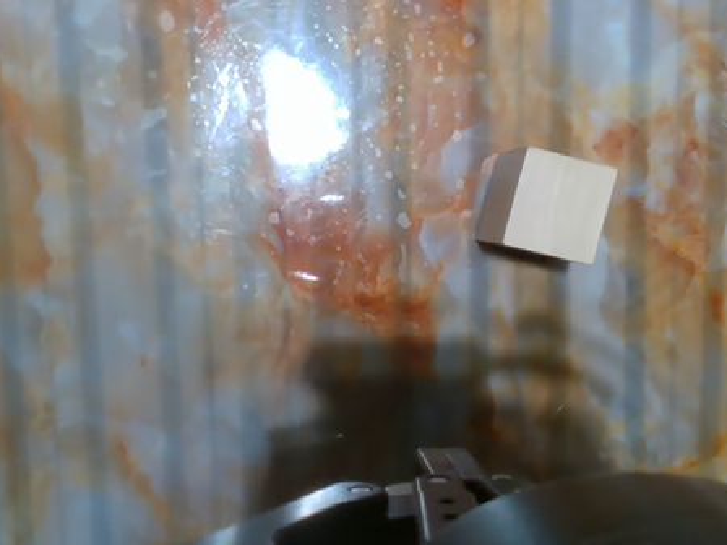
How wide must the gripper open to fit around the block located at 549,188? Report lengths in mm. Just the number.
63

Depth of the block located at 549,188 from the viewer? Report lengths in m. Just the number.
0.371

